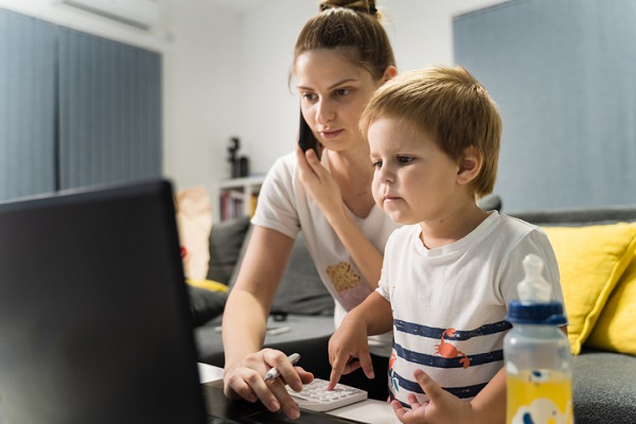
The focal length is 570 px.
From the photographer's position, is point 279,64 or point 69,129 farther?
point 279,64

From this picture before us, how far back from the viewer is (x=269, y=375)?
2.28ft

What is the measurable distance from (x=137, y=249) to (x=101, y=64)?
144 inches

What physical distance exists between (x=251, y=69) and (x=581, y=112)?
2589mm

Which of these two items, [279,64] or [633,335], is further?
[279,64]

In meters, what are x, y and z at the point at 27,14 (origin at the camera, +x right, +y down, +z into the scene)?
(-1.74, -1.18, 3.43)

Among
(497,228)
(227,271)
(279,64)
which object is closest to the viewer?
(497,228)

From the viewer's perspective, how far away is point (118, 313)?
16.7 inches

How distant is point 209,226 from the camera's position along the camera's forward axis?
3752 millimetres

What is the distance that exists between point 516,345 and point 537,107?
2464 mm

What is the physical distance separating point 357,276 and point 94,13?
3.19 m

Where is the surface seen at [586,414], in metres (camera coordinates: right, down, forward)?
(0.56, 0.42, 1.19)

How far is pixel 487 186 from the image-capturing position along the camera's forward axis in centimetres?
89

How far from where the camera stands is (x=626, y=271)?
1622mm

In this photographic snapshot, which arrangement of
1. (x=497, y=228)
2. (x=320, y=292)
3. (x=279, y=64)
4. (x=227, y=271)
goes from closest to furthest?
1. (x=497, y=228)
2. (x=320, y=292)
3. (x=227, y=271)
4. (x=279, y=64)

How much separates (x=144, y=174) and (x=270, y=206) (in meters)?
2.90

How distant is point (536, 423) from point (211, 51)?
14.0 feet

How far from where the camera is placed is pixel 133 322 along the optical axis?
1.35ft

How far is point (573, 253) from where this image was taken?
164 centimetres

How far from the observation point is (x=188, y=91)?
13.9 feet

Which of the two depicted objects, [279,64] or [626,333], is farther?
[279,64]

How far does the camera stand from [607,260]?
62.6 inches

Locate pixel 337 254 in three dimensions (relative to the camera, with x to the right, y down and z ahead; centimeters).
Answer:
(4, 9, 126)
